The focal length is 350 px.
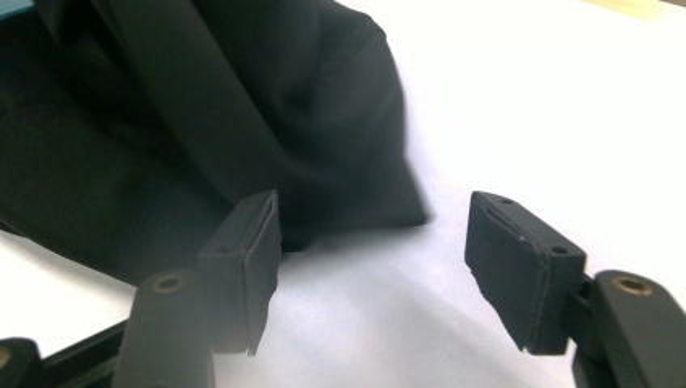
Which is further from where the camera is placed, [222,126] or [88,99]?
[88,99]

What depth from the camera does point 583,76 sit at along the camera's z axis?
21.6 cm

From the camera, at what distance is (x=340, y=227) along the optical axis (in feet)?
0.474

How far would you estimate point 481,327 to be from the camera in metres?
0.128

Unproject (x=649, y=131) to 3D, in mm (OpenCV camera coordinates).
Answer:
(165, -33, 188)

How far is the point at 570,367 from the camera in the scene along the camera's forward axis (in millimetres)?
120

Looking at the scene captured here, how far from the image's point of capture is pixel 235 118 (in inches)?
5.21

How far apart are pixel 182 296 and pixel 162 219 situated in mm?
88

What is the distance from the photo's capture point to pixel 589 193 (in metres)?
0.164

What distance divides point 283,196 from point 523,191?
0.365 feet

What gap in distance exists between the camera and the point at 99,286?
0.418ft

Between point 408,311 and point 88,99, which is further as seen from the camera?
point 88,99

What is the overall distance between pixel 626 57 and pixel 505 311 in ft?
0.789

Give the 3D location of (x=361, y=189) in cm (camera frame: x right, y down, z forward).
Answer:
(0.8, -0.1, 14.2)

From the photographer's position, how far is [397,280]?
139mm

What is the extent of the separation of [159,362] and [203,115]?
102 mm

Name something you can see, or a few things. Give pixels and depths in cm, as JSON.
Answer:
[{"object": "white tabletop", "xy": [526, 122], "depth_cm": 19.2}]

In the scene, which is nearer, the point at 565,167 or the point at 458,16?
the point at 565,167
